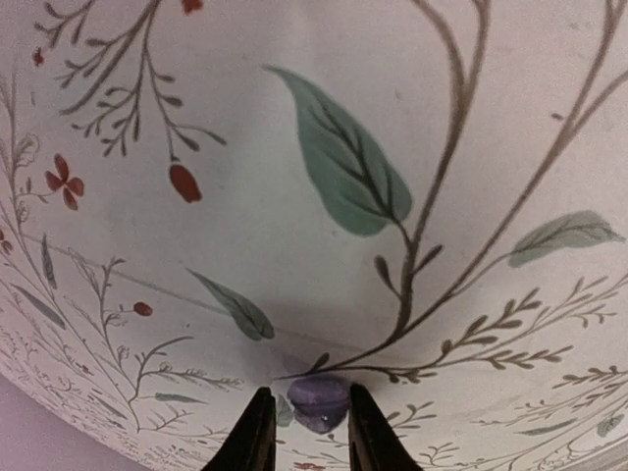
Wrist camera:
point (32, 359) distance from viewpoint (millimetres): 172
point (208, 418) depth value (millimetres): 133
point (220, 290) distance from point (258, 226) (millimetres): 23
distance camera to point (494, 408) (millimetres): 89
depth to point (340, 264) (millimetres): 63
3D distance between point (32, 359) and point (494, 408) (millimetres): 278
